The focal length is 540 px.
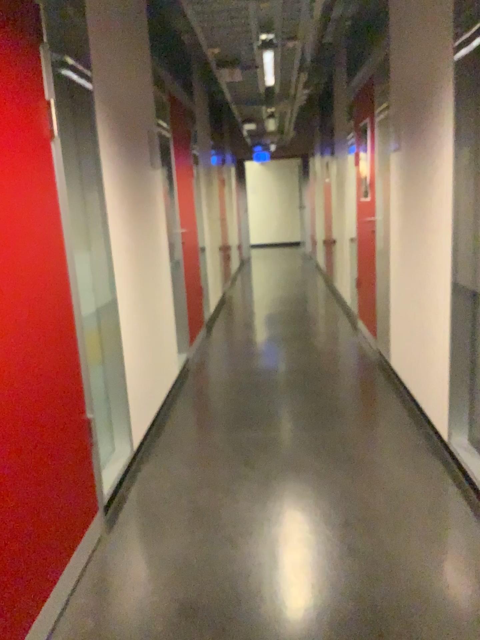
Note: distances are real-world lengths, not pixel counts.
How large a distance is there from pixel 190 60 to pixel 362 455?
3.05m

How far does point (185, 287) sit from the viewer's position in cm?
434

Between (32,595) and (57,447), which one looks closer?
(32,595)

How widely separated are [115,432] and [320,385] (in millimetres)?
1583

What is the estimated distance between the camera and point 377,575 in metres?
1.79

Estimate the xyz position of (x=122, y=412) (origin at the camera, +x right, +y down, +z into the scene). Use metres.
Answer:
(-0.56, 0.48, 2.60)

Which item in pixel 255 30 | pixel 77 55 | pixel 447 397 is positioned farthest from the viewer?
pixel 255 30

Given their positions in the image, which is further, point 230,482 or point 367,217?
point 367,217

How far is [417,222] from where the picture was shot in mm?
2797

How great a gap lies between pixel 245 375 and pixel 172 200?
4.70ft

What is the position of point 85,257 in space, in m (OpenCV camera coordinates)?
(-0.66, -0.24, 2.33)

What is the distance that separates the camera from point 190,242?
4512mm

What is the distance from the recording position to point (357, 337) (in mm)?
4703

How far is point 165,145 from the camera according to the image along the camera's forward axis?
12.8ft

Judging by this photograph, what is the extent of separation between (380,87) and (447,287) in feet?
6.51

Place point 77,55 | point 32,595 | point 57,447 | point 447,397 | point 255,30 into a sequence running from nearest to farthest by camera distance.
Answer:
point 32,595 → point 57,447 → point 77,55 → point 447,397 → point 255,30

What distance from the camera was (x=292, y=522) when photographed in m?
2.11

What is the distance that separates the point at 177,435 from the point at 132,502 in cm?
68

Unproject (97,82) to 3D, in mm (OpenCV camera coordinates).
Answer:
(-633, -1031, 2414)

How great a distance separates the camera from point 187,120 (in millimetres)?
4418

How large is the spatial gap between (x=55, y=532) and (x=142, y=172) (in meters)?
1.99

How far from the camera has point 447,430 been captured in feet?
8.22

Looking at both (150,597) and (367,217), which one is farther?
(367,217)
